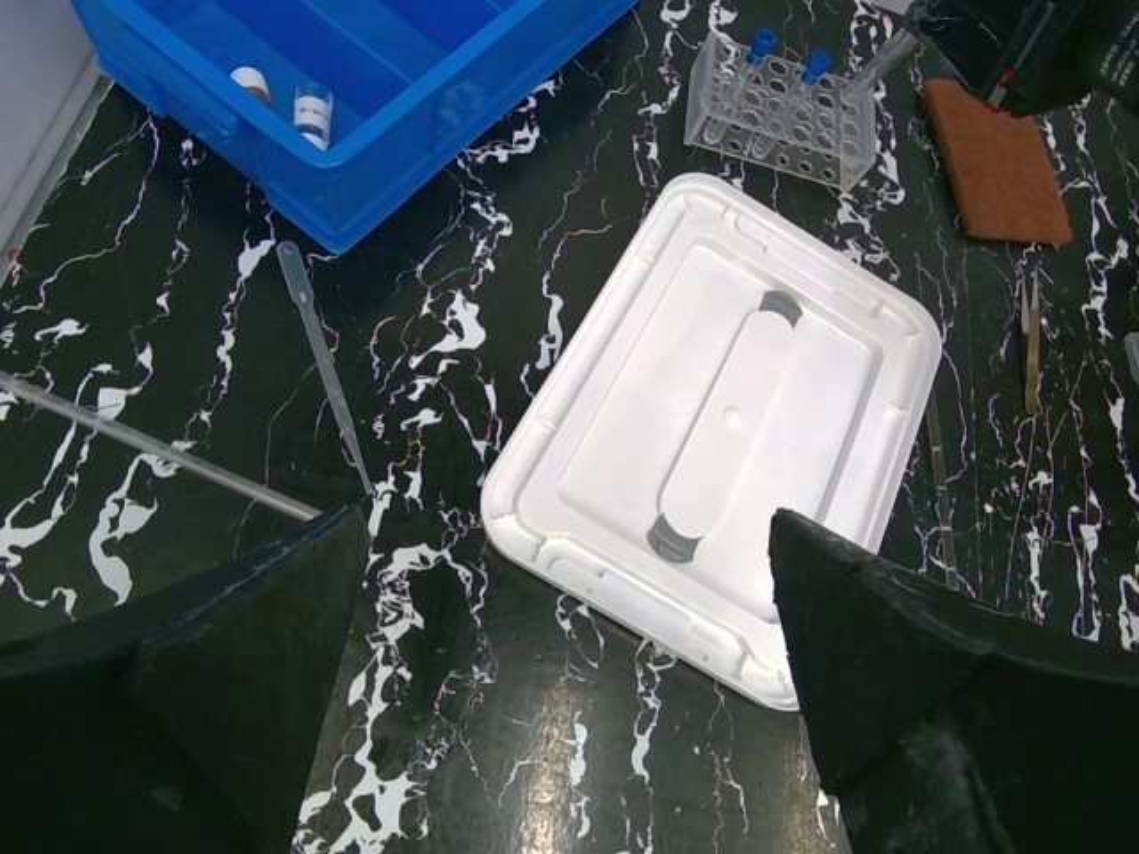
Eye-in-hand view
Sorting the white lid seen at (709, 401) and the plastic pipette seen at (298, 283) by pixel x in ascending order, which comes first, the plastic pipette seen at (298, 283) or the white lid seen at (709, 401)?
the plastic pipette
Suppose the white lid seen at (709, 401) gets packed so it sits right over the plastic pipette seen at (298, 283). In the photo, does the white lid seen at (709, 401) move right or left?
left
